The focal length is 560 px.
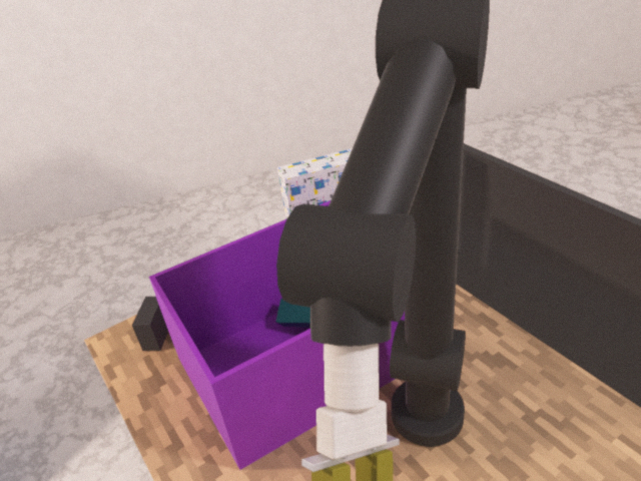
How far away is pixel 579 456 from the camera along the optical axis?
889 millimetres

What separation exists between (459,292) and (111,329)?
76.6cm

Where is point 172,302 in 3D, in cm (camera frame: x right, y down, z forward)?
(-27.9, 11.6, 105.9)

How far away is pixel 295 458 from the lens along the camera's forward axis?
93.7 cm

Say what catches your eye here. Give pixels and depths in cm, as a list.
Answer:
- box (150, 326): 112.3 cm

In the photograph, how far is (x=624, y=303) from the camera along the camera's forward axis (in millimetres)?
1101

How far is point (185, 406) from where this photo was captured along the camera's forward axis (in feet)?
3.43

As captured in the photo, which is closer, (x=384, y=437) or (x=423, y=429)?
(x=384, y=437)

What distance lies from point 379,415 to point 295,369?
38.6 centimetres

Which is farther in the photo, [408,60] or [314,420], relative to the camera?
[314,420]

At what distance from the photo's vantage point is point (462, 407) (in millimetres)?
943

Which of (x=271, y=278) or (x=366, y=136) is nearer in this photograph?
(x=366, y=136)

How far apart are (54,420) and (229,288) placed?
1534mm

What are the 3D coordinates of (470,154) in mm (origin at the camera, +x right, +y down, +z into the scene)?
(343, -196, 1285)

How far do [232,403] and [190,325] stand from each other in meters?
0.30

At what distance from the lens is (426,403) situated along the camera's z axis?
89.9 cm

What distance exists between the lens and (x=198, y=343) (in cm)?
114.1

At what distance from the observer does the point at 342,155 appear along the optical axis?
1.17m
